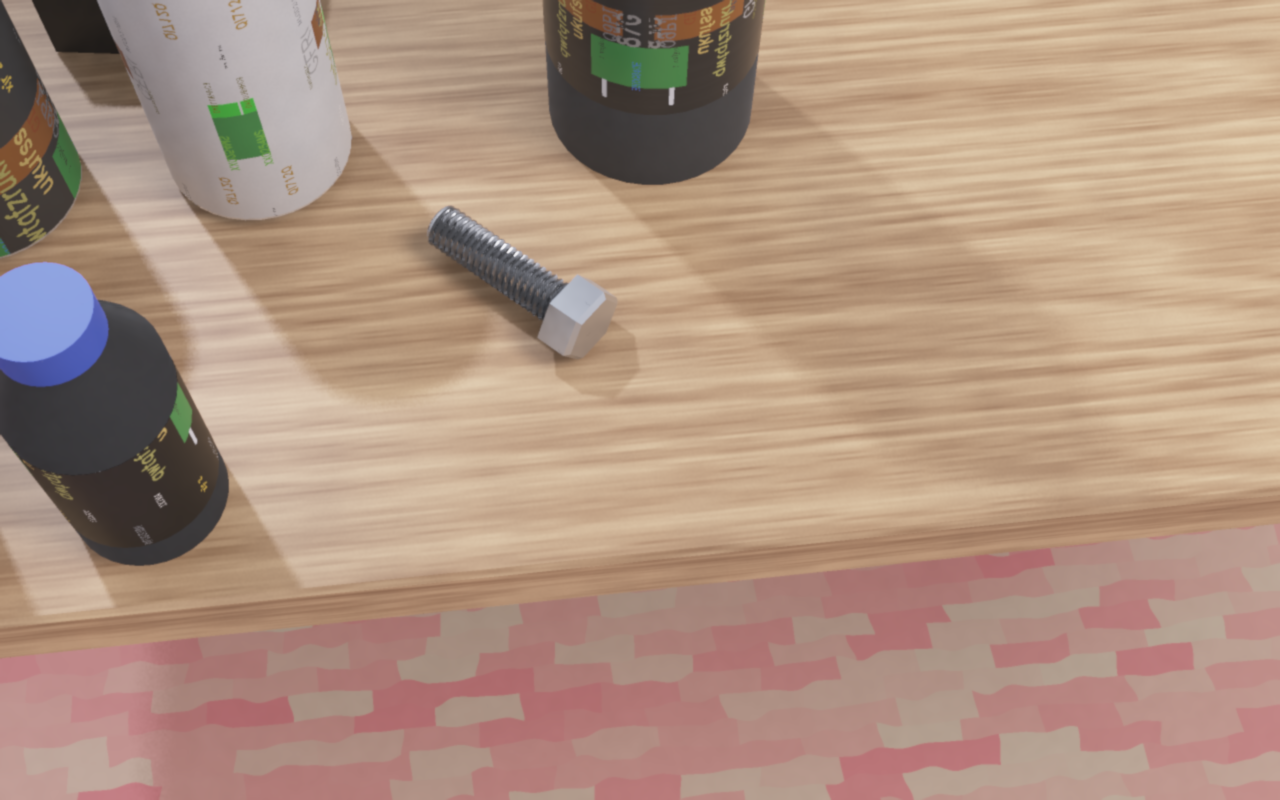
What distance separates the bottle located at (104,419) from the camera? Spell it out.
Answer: Sixteen inches.
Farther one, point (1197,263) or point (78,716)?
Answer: Point (78,716).
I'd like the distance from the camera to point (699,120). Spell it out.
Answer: Twenty-one inches.
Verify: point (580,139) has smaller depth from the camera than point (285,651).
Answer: Yes.
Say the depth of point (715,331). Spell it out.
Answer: Twenty-one inches.
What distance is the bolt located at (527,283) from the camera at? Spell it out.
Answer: Twenty inches.
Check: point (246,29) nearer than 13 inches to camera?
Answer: No.
